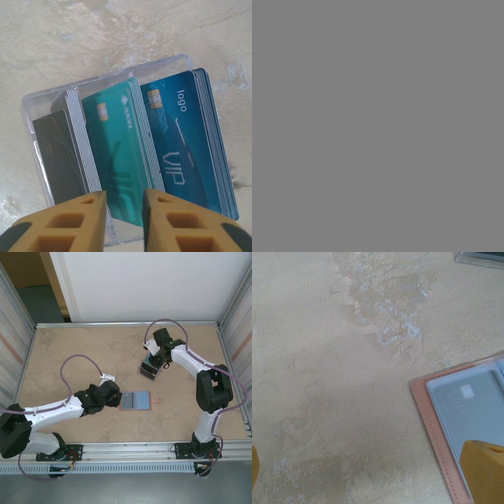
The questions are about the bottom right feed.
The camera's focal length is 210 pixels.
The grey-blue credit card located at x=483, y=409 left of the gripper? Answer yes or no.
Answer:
No.
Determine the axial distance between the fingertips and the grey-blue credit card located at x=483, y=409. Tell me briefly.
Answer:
About 6.7 cm, forward only.
